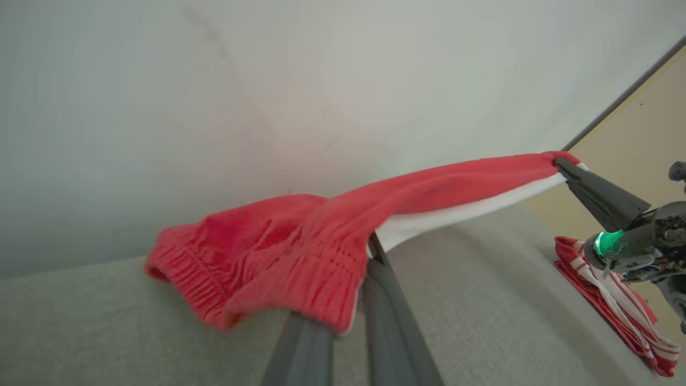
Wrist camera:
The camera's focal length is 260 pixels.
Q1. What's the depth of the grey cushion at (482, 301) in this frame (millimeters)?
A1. about 222 mm

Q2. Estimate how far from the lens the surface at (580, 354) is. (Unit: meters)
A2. about 0.226 m

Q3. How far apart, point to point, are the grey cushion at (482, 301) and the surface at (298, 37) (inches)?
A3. about 11.0 in

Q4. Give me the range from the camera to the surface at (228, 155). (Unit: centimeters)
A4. about 27.1 cm

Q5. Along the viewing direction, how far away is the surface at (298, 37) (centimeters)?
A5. about 22.7 cm

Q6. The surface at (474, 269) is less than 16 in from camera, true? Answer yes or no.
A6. yes

